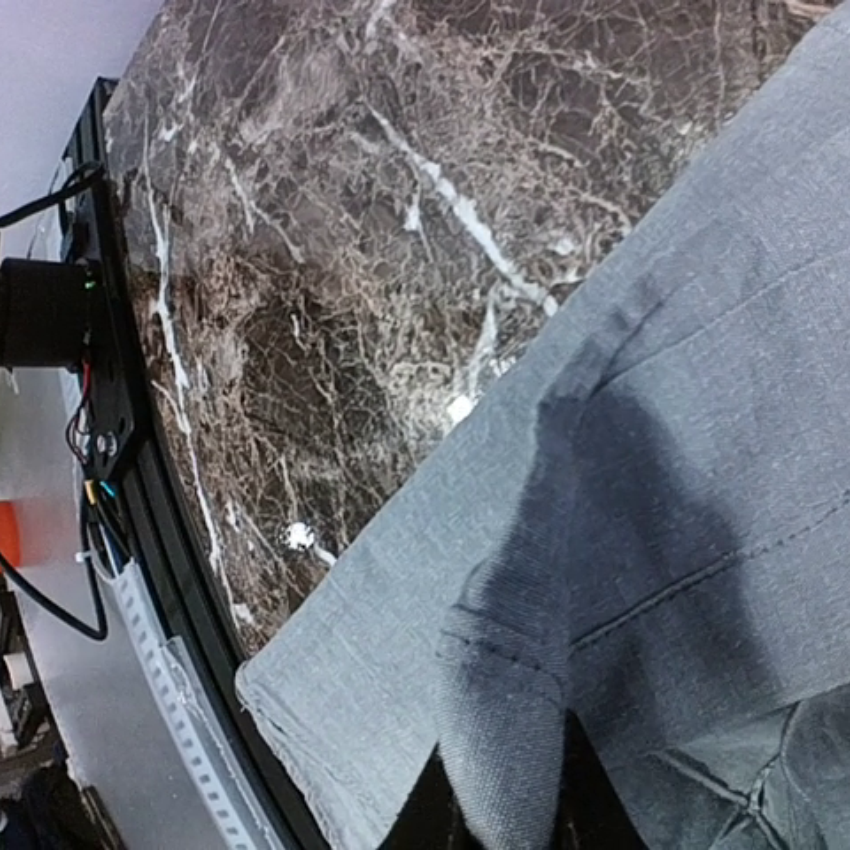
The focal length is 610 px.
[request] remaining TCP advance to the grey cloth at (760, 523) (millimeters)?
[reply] 31
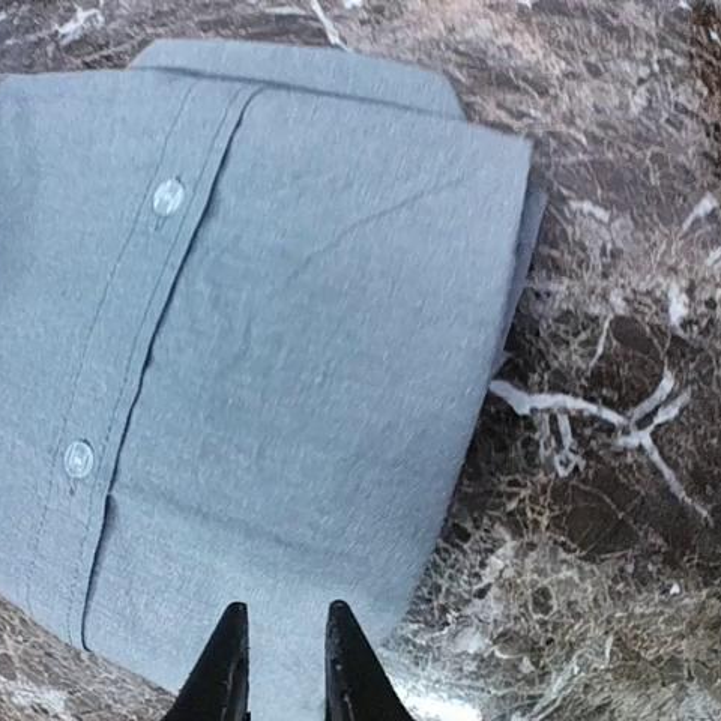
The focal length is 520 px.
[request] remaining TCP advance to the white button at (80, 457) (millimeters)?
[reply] 80
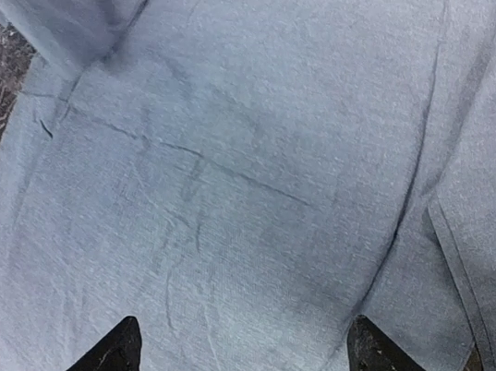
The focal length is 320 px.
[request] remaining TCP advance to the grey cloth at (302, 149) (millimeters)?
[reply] 105
